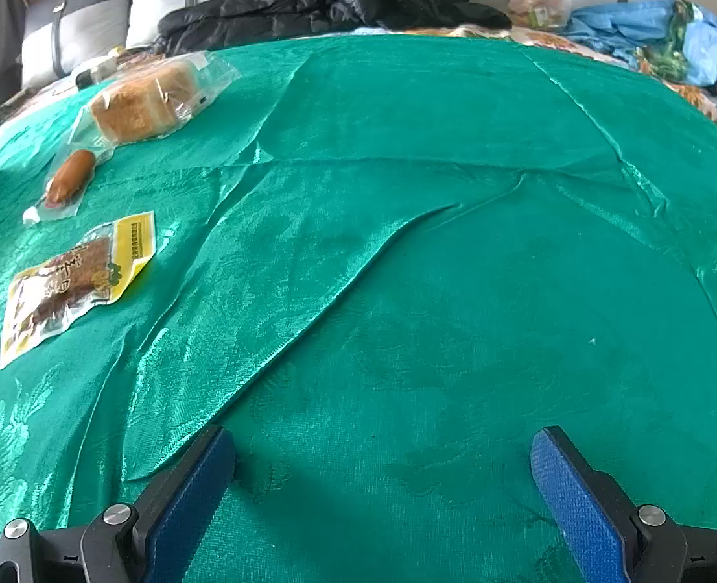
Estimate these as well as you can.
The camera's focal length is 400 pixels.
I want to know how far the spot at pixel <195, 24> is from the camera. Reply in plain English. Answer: The camera is 30.2 in from the spot at pixel <195, 24>.
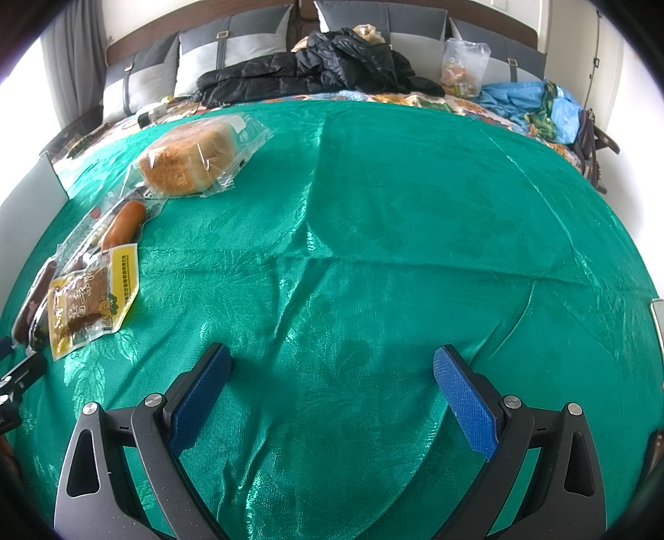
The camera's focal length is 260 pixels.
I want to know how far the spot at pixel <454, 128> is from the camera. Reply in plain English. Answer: The camera is 11.5 in from the spot at pixel <454, 128>.
